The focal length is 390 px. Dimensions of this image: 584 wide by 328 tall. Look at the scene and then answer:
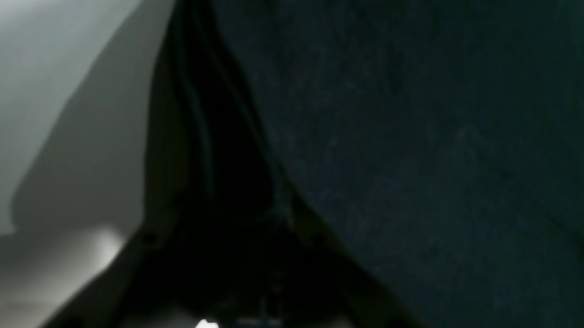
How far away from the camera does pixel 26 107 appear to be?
101 millimetres

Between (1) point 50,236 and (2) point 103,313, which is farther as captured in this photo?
(1) point 50,236

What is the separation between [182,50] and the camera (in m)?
0.11

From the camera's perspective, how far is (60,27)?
0.11 m

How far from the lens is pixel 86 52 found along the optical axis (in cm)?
10.9

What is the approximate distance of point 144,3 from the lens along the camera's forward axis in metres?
0.12

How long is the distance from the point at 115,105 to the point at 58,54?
0.82 inches

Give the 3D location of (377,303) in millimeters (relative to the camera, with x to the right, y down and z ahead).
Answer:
(14, 24, 69)

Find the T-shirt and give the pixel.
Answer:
(454, 136)

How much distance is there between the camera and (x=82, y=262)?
4.21 inches

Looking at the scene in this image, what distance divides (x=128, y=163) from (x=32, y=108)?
0.03m

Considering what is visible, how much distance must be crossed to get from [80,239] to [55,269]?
11mm

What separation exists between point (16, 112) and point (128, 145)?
31mm

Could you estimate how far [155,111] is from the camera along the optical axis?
0.11 meters

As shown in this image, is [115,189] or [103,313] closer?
[103,313]

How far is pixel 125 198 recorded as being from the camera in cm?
11.3

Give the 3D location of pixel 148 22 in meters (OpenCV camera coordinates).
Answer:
(-0.044, -0.043, 0.116)
